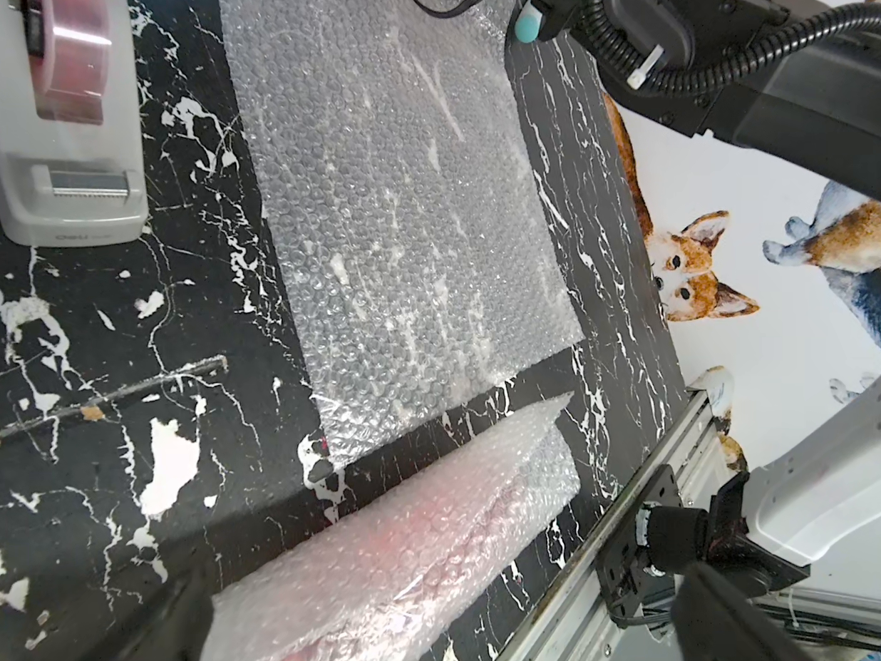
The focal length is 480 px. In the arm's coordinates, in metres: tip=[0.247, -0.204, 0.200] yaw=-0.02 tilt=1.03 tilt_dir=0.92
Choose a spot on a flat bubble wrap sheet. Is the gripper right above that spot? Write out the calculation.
Flat bubble wrap sheet: at (400, 200)
Where the gripper would land: (166, 526)
Offset right in the picture ≈ 0.128 m
Offset up in the picture ≈ 0.209 m
Picture right, in the arm's axes = (cos(yaw), sin(yaw)) = (cos(-0.02), sin(-0.02)) = (1.000, -0.020)
Picture up, in the arm's axes = (-sin(yaw), cos(yaw)) = (0.020, 1.000)
Move = offset right · picture right + offset up · picture up = 0.128 · (1.000, -0.020) + 0.209 · (0.020, 1.000) = (0.132, 0.206) m
Goal = tip + move = (0.247, -0.204) + (0.132, 0.206) = (0.379, 0.002) m
Distance to move = √(0.132² + 0.206²) = 0.245 m
Lined up (within 0.02 m)? 0.245 ≥ 0.02, so no
